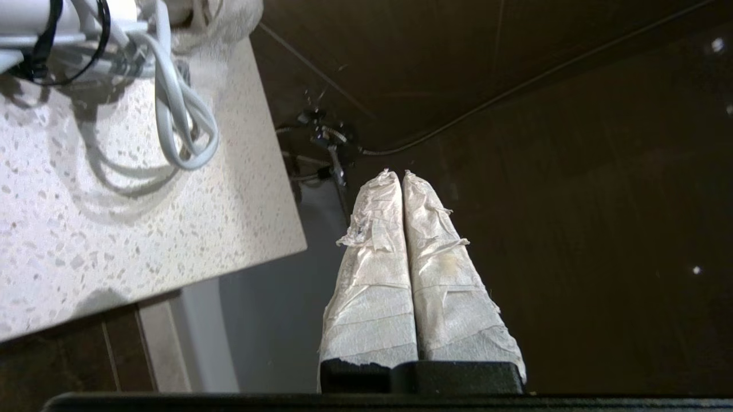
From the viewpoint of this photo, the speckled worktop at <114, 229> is 7.5 inches away.
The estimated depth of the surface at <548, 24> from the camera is 26.3 inches.
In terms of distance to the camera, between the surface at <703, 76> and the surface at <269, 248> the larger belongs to the surface at <703, 76>.
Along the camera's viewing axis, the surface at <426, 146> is 47.9 inches out.
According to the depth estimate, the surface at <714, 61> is 39.3 inches from the camera.
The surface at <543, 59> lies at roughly 33.3 inches from the camera.
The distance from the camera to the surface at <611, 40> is 33.6 inches.
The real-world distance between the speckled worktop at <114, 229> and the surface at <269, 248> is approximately 5.6 inches.
